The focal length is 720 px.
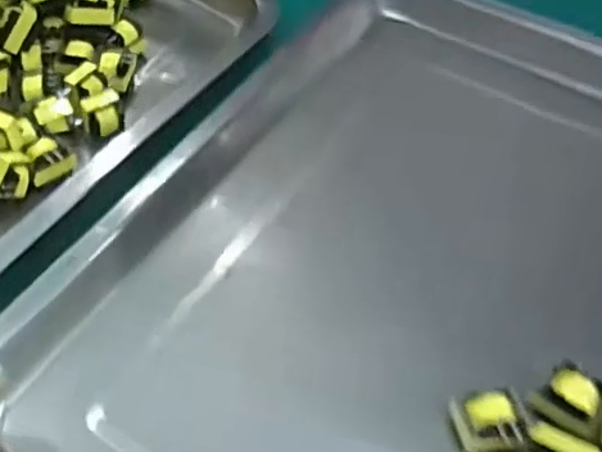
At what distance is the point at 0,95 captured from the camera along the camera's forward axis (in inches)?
13.72

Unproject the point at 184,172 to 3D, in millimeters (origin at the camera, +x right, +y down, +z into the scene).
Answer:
(-59, -26, 348)

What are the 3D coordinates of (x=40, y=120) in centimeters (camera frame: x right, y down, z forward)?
(-13.5, -5.5, 35.3)

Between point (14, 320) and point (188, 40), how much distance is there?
0.22 metres

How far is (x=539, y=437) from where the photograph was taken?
282mm

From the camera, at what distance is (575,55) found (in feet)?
1.52

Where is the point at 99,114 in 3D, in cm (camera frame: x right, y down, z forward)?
(-10.4, -5.7, 35.8)

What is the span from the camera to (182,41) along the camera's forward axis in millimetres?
434

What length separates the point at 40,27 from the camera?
15.56 inches

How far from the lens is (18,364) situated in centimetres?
28.2

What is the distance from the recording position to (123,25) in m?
0.40

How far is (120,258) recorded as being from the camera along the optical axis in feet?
1.06

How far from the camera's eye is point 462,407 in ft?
0.95

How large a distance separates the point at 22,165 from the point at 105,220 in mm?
50
